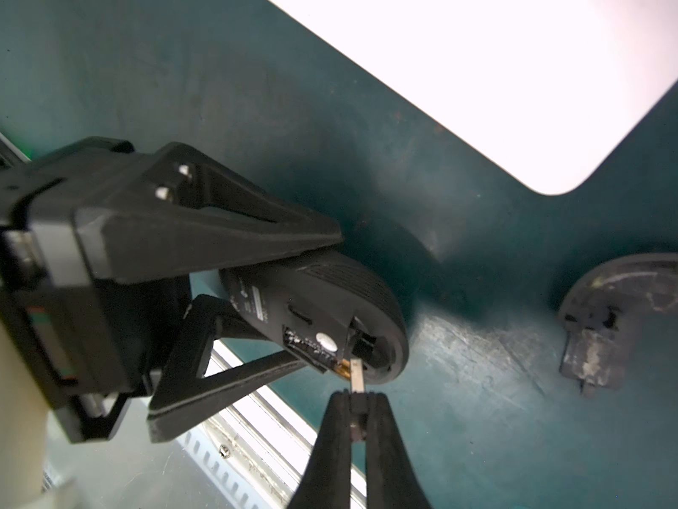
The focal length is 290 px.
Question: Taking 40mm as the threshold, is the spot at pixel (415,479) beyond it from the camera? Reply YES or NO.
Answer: YES

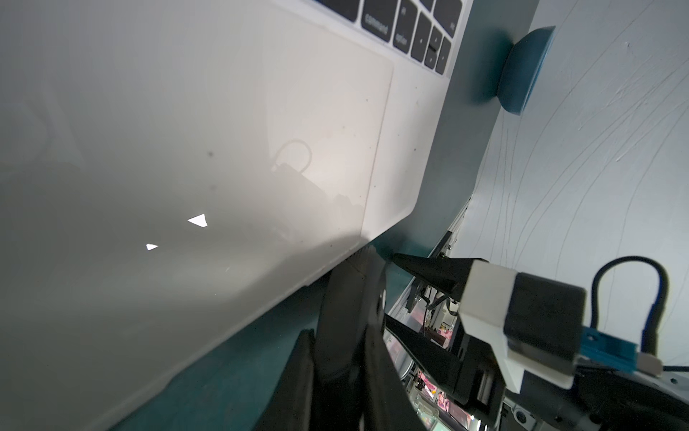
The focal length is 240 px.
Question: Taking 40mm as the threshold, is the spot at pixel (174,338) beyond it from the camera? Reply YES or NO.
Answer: YES

